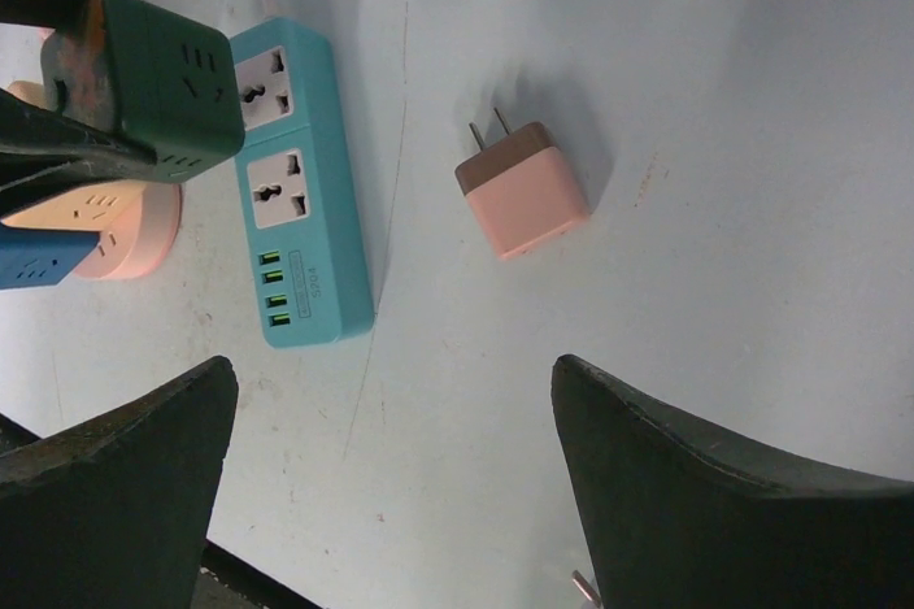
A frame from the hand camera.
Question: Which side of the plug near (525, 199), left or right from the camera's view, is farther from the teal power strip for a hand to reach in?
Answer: Right

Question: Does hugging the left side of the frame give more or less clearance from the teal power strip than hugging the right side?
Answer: Less

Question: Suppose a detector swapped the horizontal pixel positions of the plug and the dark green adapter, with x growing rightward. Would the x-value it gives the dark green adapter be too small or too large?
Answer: Too large

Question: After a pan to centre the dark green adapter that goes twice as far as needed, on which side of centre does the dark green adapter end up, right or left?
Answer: Right

